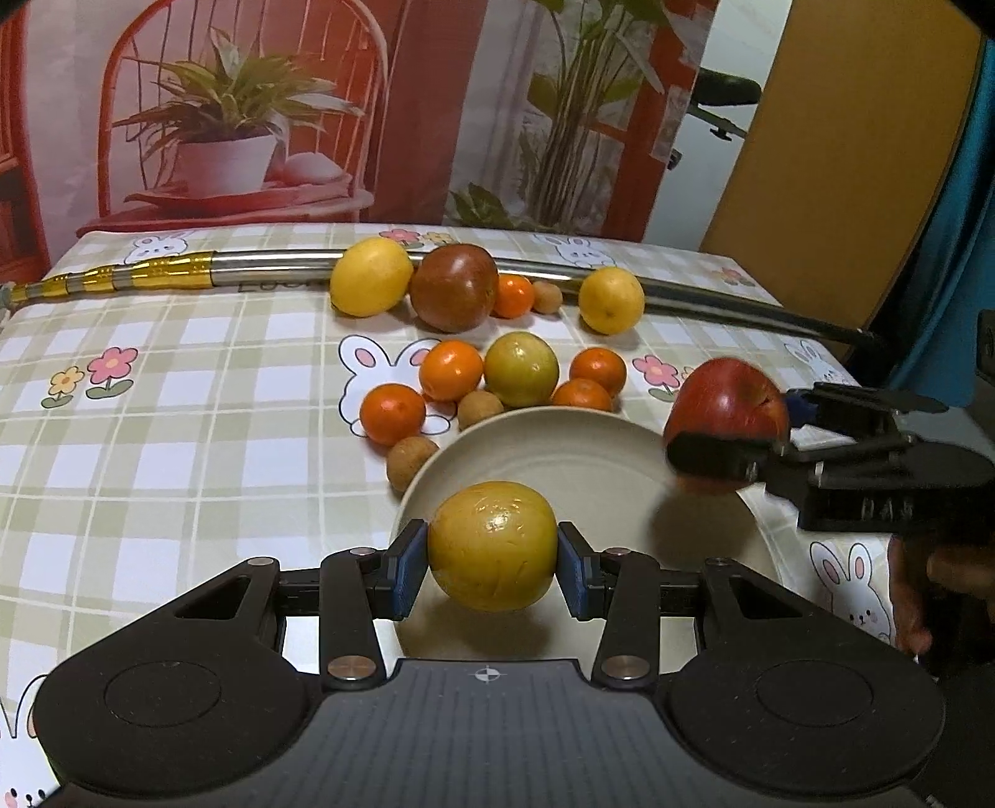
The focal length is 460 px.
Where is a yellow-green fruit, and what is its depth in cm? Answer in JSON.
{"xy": [492, 537], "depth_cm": 13.0}
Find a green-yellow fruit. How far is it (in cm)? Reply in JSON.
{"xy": [520, 363], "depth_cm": 26.5}
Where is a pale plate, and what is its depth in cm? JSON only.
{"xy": [602, 472], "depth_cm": 25.2}
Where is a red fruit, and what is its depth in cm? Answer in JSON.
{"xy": [727, 396], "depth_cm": 18.1}
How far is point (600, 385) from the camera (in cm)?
27.4
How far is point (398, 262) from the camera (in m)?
0.300
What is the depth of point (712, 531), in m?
0.226
